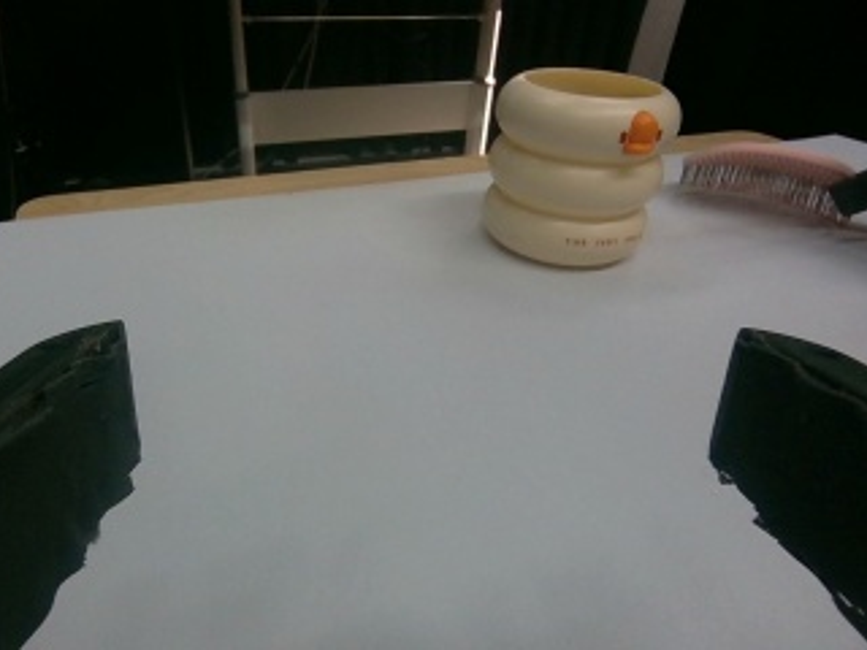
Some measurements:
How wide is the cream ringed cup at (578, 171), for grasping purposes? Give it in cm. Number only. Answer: 10.1
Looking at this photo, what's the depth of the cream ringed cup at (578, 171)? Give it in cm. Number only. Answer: 32.3
